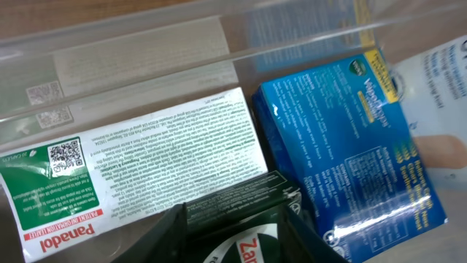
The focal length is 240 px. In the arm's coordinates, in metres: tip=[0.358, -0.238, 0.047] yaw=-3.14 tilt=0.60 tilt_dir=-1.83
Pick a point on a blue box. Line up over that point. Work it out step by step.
Blue box: at (328, 109)
Where the gripper would land: (229, 213)
Offset right in the image ≈ 0.057 m
Offset up in the image ≈ 0.051 m
Image right, in the arm's axes = (cos(yaw), sin(yaw)) = (cos(-3.14), sin(-3.14)) = (-1.000, -0.002)
Image up, in the arm's axes = (-sin(yaw), cos(yaw)) = (0.002, -1.000)
Move = offset right × image right + offset up × image up = 0.057 × (-1.000, -0.002) + 0.051 × (0.002, -1.000) = (-0.057, -0.051) m
Goal = tip + move = (0.358, -0.238) + (-0.057, -0.051) = (0.301, -0.289) m
Length of the move = √((-0.057)² + (-0.051)²) = 0.076 m
Lined up to begin with (within 0.02 m)? 0.076 ≥ 0.02, so no
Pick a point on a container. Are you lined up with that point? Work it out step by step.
Container: at (93, 74)
Where the gripper would land: (229, 213)
Offset right in the image ≈ -0.078 m
Offset up in the image ≈ 0.074 m
Image right, in the arm's axes = (cos(yaw), sin(yaw)) = (cos(-3.14), sin(-3.14)) = (-1.000, -0.002)
Image up, in the arm's axes = (-sin(yaw), cos(yaw)) = (0.002, -1.000)
Move = offset right × image right + offset up × image up = -0.078 × (-1.000, -0.002) + 0.074 × (0.002, -1.000) = (0.078, -0.074) m
Goal = tip + move = (0.358, -0.238) + (0.078, -0.074) = (0.436, -0.312) m
Length of the move = √(0.078² + (-0.074)²) = 0.108 m
Lined up (within 0.02 m)? 0.108 ≥ 0.02, so no
